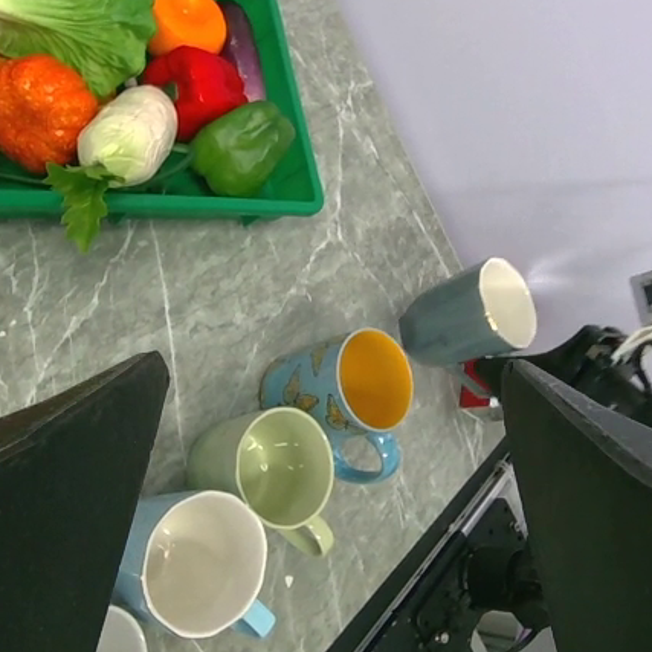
[request] From the camera, how far is the blue handle at column 257, row 623 in millimeters?
[reply] 380
[request] How far apart are the jaw tips and the mug at column 376, row 387 in millimeters?
[reply] 377
[request] Relative to the gripper, how far over to the left or right is the blue handle at column 257, row 623 in millimeters? Positive means right.
[reply] -57
